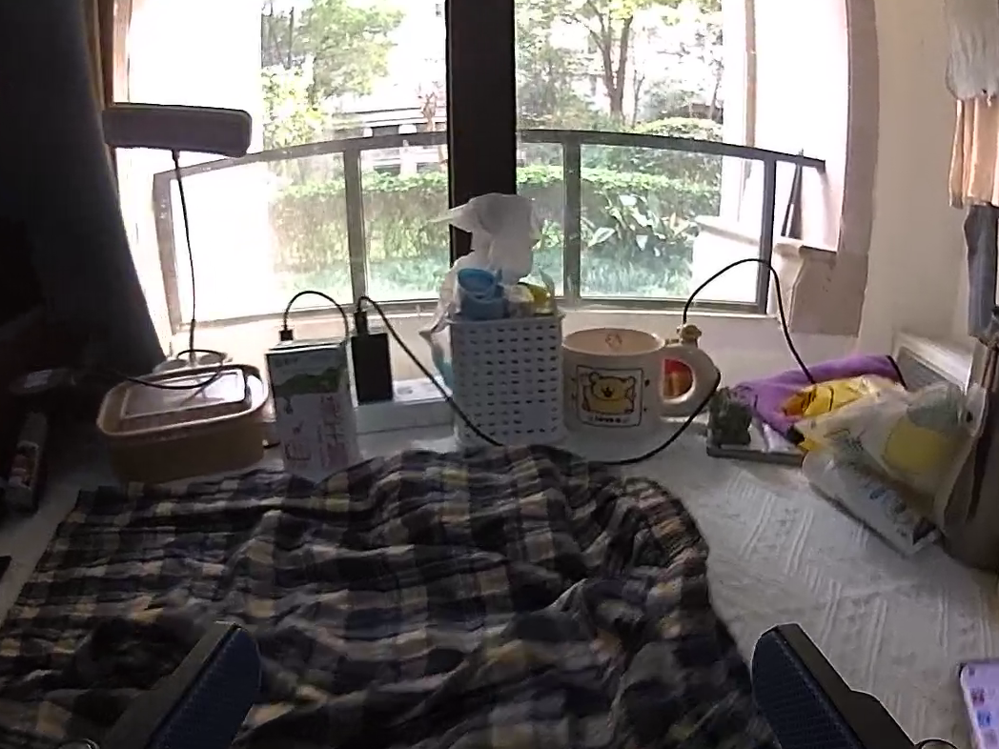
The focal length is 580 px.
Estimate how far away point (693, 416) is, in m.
0.51
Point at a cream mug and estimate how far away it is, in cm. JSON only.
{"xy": [611, 370], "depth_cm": 49.3}
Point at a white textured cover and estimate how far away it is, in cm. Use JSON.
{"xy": [897, 623], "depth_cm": 27.6}
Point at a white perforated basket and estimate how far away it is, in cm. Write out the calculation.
Pixel: (505, 365)
Opposite edges: (452, 383), (561, 378)
Size in pixels = sqrt((561 - 452)^2 + (383 - 378)^2) = 109 px
Actual size ≈ 9.2 cm
Distance from the camera = focal length * actual size / size in pixels = 580 * 9.2 / 109 = 49.0 cm
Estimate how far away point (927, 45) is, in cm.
117.7
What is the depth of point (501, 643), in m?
0.24
